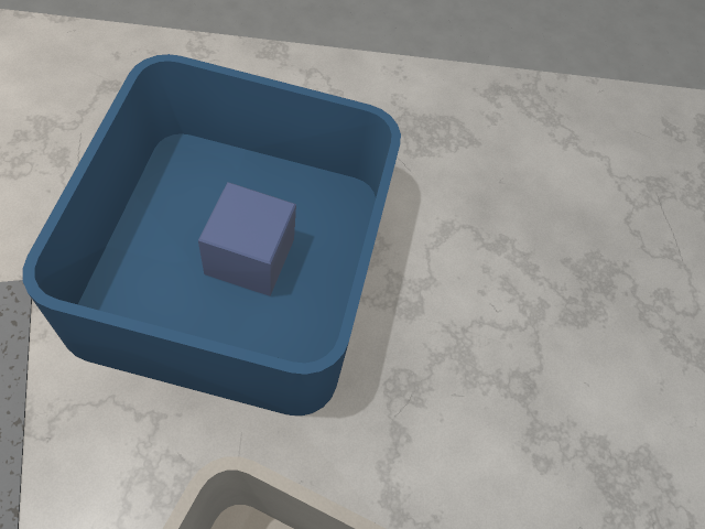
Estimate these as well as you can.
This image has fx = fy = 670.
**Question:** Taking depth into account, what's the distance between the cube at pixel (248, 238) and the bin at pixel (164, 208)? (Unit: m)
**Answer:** 0.067 m.

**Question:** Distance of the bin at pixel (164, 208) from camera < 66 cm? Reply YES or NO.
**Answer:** YES.

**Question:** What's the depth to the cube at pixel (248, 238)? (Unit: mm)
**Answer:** 300 mm.

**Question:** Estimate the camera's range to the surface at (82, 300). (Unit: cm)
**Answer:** 31.4 cm.

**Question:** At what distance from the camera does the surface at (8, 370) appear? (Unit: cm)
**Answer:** 29.7 cm.

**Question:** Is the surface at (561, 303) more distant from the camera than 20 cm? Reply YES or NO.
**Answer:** YES.

